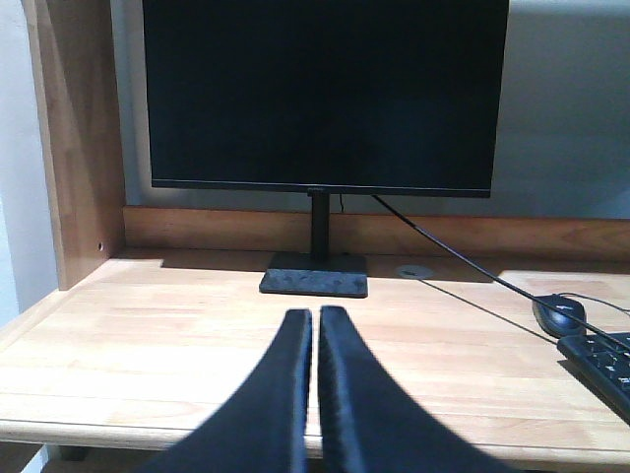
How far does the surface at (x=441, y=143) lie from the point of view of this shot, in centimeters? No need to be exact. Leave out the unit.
74
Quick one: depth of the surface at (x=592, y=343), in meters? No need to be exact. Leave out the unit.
0.57
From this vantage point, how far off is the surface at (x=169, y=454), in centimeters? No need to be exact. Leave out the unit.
6
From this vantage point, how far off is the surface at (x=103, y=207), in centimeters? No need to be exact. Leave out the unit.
86
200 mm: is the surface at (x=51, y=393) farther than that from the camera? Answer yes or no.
Yes.
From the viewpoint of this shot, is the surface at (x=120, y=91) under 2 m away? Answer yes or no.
Yes.
